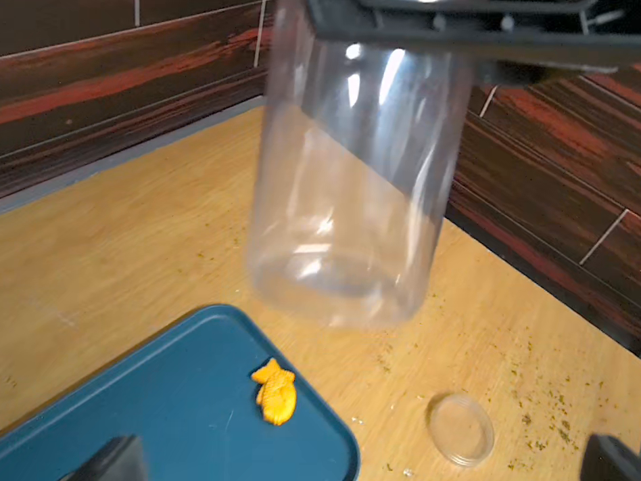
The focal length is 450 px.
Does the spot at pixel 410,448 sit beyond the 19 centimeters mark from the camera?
yep
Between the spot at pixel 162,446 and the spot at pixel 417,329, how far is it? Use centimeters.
29.7 centimeters
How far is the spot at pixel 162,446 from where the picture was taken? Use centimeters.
41.4 centimeters
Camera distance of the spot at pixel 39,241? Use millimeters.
514 millimeters
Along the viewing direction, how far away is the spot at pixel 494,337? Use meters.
0.574 meters
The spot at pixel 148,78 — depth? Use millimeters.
605 millimeters
